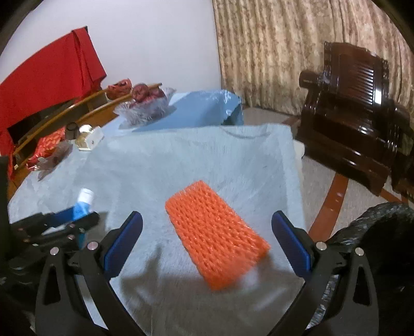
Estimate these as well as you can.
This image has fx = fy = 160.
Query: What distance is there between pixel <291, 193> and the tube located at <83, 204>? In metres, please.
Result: It's about 0.26 metres.
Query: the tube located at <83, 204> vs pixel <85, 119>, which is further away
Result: Pixel <85, 119>, it's more distant.
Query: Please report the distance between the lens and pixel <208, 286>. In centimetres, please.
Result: It's about 12 centimetres away.
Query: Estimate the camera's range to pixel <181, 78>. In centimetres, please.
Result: Around 174 centimetres.
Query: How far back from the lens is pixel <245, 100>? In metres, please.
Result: Its depth is about 2.06 metres.
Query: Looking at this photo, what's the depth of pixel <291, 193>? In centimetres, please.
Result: Approximately 17 centimetres.
